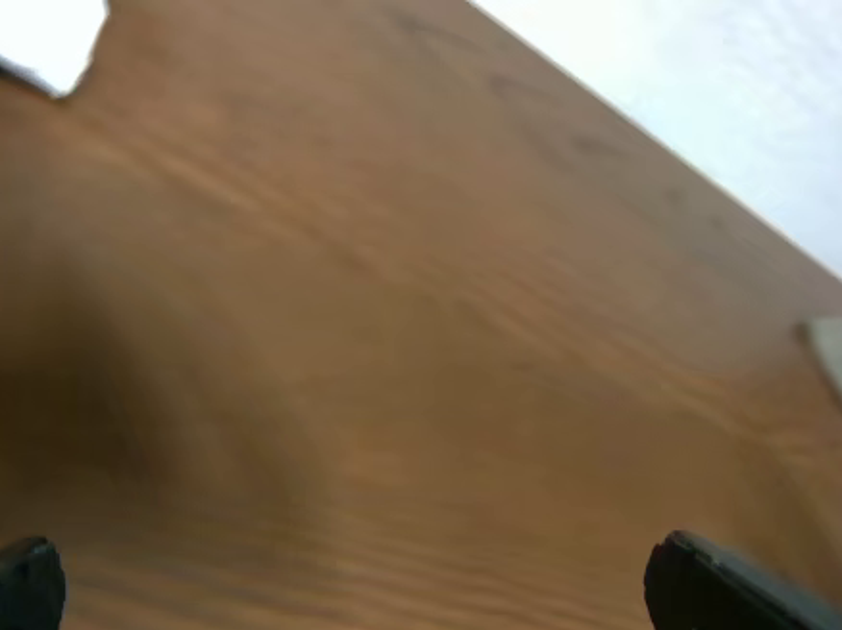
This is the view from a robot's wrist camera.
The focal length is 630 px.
to reach the white cloth seen at (31, 35) do the jaws go right? (Y/N)
Answer: N.
